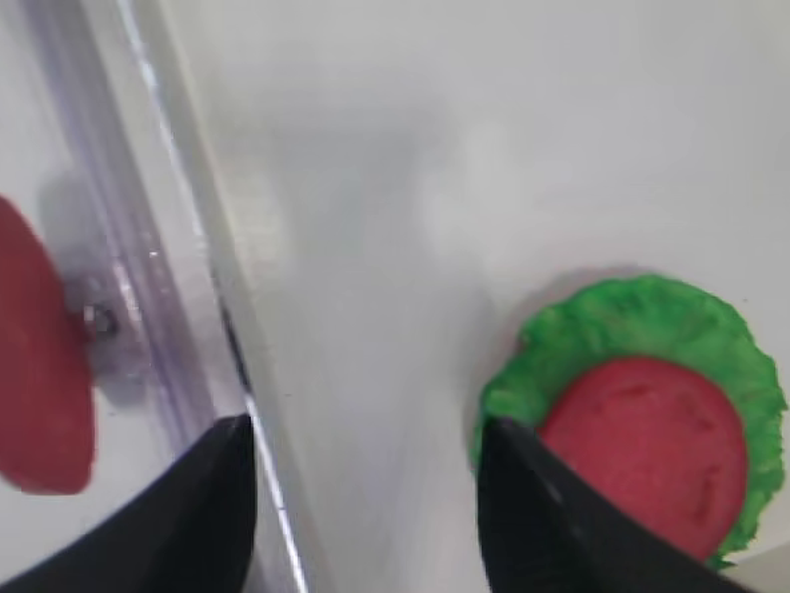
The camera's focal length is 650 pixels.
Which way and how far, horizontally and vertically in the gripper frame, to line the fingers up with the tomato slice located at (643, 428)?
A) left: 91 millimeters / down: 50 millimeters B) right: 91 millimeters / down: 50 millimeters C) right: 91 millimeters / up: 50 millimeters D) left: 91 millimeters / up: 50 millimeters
B

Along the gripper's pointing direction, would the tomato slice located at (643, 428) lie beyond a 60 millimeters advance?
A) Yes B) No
A

